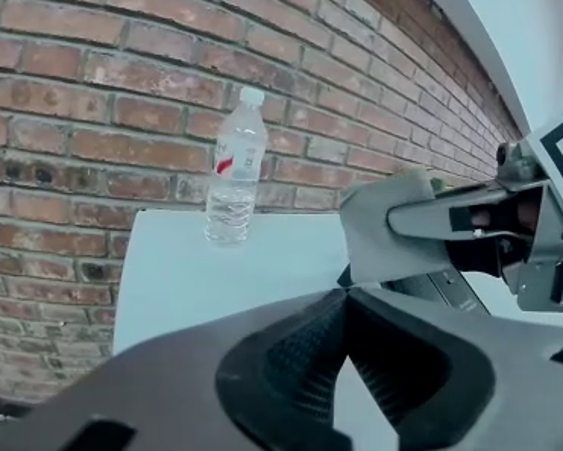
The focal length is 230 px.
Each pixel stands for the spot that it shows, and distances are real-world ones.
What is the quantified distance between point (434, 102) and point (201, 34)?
0.717 metres

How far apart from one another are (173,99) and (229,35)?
145mm

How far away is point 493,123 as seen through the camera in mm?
834

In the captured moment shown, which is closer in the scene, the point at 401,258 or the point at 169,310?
the point at 401,258

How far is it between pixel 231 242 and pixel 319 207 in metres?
0.274

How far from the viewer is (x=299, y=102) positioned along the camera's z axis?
1.388 ft

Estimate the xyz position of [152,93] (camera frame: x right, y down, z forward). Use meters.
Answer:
(-0.220, -0.199, 0.326)

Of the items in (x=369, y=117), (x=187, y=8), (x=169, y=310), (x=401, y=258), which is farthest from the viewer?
(x=369, y=117)

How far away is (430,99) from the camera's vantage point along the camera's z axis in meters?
0.562

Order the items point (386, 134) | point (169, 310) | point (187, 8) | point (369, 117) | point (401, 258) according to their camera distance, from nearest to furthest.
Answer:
point (401, 258) < point (169, 310) < point (187, 8) < point (369, 117) < point (386, 134)

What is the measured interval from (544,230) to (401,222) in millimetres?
112

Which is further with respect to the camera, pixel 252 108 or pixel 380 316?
pixel 252 108

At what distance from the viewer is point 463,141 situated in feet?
2.467

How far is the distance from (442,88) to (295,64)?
0.575 metres

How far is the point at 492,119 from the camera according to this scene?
0.806 metres

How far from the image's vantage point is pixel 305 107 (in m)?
0.433

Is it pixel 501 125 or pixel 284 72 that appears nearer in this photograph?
pixel 284 72

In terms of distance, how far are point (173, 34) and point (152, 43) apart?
37 millimetres

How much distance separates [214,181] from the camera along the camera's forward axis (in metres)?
0.319

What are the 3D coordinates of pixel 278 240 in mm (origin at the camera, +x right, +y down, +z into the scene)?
(-6, 27, 415)

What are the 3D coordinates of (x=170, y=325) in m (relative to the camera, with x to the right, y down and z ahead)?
(-0.106, 0.095, 0.216)

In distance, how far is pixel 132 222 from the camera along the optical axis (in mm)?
407

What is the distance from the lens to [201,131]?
384 millimetres
